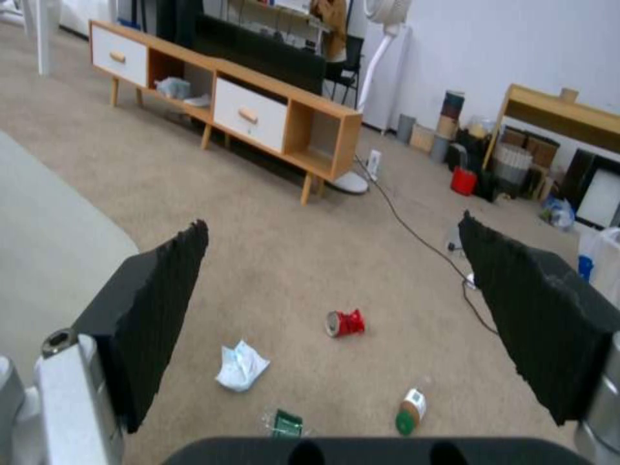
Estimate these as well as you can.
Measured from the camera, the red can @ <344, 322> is 93.2 centimeters away.
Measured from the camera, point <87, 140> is 155.9 centimeters away.
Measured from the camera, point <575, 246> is 238.4 centimeters away.
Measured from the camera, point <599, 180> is 276.4 centimeters away.
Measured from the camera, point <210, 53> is 206.0 centimeters away.
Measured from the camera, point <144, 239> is 106.2 centimeters away.
